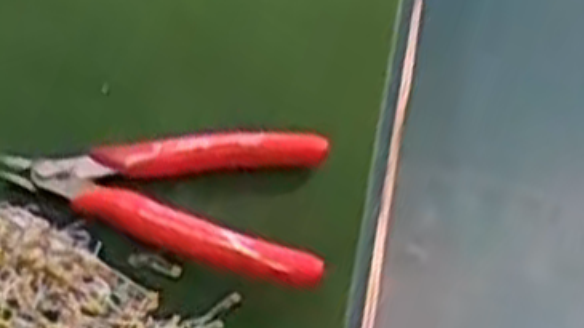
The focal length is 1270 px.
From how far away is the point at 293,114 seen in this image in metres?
0.567

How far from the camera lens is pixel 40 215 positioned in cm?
44.8

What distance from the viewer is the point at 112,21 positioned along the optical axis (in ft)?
1.876

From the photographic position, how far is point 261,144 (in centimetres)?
47.8

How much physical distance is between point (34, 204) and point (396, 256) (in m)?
1.015

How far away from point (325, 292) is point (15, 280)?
0.107 metres

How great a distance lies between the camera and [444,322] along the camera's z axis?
1.377 meters

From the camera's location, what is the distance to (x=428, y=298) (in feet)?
4.562

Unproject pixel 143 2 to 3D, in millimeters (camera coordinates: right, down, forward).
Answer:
(-68, -74, 579)

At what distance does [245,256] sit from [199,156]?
2.06 inches

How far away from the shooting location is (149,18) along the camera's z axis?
568 mm

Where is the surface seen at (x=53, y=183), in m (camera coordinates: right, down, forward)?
(-0.088, 0.007, 0.460)

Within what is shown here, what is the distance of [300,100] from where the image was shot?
55.8cm

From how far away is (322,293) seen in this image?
44.2 centimetres

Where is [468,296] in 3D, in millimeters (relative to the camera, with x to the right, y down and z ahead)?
(190, 144, 1394)
